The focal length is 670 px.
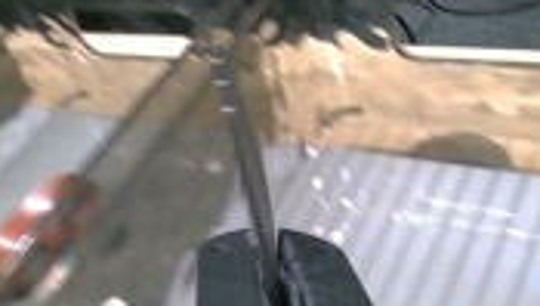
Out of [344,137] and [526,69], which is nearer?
[526,69]

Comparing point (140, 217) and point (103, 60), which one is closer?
point (140, 217)

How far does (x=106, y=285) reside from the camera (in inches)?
8.06

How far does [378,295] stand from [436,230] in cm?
3.4

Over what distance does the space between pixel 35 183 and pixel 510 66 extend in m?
0.23

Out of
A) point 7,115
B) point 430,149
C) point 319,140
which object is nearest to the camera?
point 430,149

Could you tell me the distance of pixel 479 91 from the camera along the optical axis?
275 mm

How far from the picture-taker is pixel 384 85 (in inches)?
11.54

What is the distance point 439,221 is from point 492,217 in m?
0.02

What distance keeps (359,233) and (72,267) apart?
0.377 feet

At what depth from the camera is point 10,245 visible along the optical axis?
282 mm

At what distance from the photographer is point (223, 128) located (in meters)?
0.25

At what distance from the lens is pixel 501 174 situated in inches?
10.35

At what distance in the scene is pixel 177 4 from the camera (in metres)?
0.31

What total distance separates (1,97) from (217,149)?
0.19 m

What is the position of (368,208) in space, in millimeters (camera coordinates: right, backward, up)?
(38, -269, -22)

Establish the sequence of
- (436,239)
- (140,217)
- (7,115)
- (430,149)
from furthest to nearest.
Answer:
(7,115) > (430,149) > (436,239) > (140,217)

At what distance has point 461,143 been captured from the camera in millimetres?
282

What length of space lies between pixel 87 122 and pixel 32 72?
0.147ft

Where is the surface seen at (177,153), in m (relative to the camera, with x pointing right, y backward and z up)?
(-0.031, -0.224, 0.000)

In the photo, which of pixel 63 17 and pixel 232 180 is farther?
pixel 63 17

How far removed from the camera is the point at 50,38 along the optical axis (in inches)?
14.30

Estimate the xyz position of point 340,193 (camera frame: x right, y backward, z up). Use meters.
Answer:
(0.028, -0.279, -0.017)
